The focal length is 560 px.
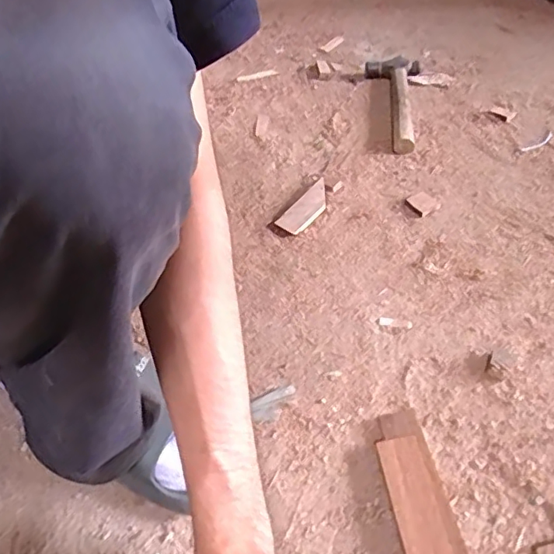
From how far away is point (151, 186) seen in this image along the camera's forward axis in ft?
0.685

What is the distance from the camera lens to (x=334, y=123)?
0.900 m

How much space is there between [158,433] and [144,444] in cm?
1.3

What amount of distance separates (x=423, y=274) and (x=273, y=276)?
0.588 feet

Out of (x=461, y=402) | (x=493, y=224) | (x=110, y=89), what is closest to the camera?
(x=110, y=89)

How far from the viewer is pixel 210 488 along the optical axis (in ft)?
1.225

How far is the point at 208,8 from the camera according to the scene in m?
0.275

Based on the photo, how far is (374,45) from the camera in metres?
1.079

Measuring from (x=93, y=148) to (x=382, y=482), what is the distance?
40.6cm

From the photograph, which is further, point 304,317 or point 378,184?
point 378,184

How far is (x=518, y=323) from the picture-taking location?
60.5 cm

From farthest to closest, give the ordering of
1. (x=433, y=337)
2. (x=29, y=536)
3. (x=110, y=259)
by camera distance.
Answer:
(x=433, y=337) > (x=29, y=536) > (x=110, y=259)

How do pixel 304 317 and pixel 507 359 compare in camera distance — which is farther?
pixel 304 317

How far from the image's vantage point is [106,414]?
326mm

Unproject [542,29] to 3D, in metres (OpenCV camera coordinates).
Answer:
(0.498, -0.463, 1.040)

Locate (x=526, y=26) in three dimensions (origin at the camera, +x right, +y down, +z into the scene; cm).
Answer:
(47.8, -48.1, 106.4)

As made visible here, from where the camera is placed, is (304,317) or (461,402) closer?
(461,402)

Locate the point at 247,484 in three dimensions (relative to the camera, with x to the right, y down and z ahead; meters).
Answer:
(-0.020, 0.140, 0.384)

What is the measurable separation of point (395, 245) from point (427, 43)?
0.579 meters

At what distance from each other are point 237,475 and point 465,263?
41.4 centimetres

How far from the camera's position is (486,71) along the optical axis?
0.979 meters

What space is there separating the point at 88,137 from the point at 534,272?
59.2 centimetres

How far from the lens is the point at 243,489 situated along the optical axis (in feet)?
1.255
